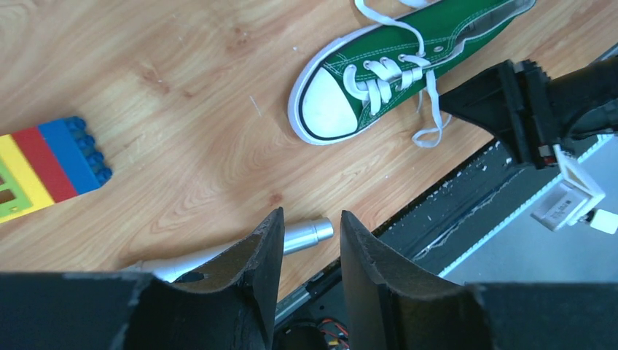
Q1. On screen, must the green shoe move down or up to reach the white toe cap at [329, 116]?
A: down B: up
A1. A

Q2. Is the gripper's fingertip position short of the white toe cap at [329, 116] after moving 300 millimeters forward?
A: No B: Yes
A2. A

Q3. In this frame, does nudging the white toe cap at [329, 116] right put more distance between it and the gripper?
A: Yes B: No
A3. A

Q4. right or left: the green shoe position relative to gripper in the photo?
A: left B: right
A4. B

Q5. fingertips past the green shoe after moving the gripper 100 millimeters forward?
A: No B: Yes
A5. A

